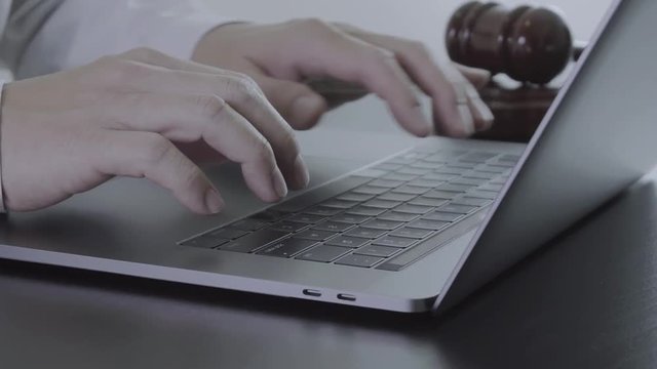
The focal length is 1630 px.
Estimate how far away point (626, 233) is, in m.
1.072
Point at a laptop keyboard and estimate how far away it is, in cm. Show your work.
Pixel: (377, 211)
Edges: (180, 242), (506, 177)
Span in the image = sqrt((506 - 180)^2 + (242 - 177)^2) = 332 px
Physical span: about 21.5 cm
Distance = focal length * physical span / span in the image = 1630 * 21.5 / 332 = 105.6 cm
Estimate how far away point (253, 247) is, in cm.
96.9
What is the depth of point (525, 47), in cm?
145.4
